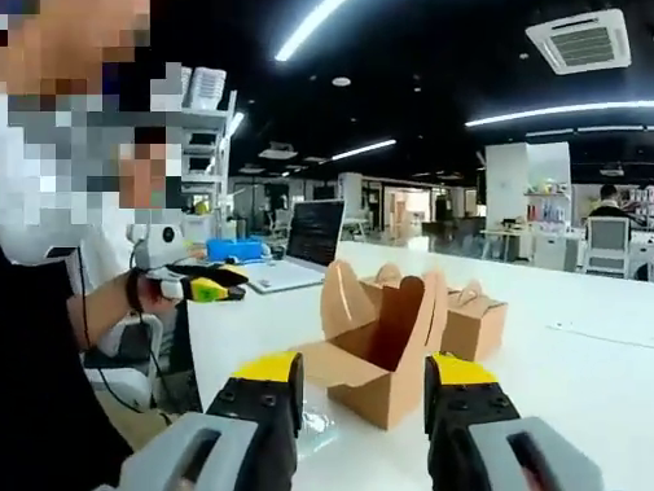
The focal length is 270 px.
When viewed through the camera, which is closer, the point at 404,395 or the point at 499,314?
the point at 404,395

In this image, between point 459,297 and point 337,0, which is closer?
point 459,297

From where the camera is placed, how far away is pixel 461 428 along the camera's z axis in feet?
0.189

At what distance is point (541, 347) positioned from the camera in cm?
33.4

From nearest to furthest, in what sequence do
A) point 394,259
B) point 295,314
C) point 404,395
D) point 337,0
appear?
point 404,395, point 295,314, point 394,259, point 337,0

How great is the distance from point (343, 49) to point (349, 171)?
312.9 cm

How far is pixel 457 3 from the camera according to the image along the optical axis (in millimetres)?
1325

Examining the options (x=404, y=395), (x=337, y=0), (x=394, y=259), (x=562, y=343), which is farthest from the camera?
(x=337, y=0)

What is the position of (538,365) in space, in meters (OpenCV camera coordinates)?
(0.307, 0.191, 0.289)

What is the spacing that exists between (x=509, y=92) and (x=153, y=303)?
388.9 cm

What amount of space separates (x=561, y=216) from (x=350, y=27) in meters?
3.454

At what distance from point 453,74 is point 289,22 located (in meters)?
1.965

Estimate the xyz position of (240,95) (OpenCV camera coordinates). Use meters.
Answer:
(-1.351, -2.169, 3.452)

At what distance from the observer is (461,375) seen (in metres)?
0.085

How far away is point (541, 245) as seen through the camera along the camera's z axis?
2.409 metres

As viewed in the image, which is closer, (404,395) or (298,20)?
(404,395)

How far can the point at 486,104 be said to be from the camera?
2.984 m

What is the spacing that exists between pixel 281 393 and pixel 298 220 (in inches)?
40.94

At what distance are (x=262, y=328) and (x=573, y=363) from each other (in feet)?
1.836

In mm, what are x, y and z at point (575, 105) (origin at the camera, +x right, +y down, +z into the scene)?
(3121, -1780, 2028)

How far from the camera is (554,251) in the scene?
2.246 meters

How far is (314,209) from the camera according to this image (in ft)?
3.332

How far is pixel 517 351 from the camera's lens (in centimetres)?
34.5
